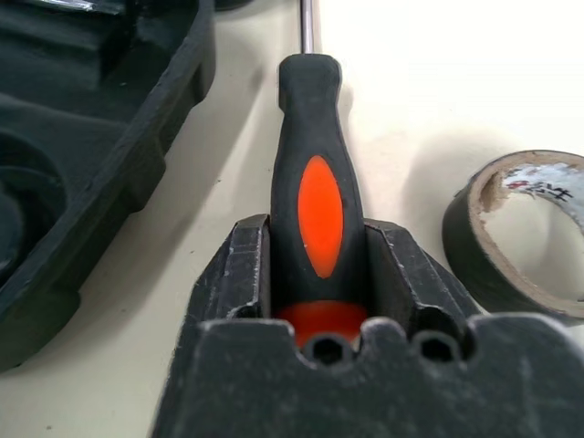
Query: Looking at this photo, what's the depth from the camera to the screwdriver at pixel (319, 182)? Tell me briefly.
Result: Around 3.9 inches.
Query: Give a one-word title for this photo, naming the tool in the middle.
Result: Screwdriver
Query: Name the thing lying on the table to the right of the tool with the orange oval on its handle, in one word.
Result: Tape
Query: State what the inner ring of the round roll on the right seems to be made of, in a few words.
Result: Brown cardboard
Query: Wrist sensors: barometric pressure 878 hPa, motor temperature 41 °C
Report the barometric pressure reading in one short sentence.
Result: The barometric pressure is 878 hPa.
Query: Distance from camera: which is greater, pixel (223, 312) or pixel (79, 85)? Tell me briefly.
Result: My answer is pixel (79, 85).
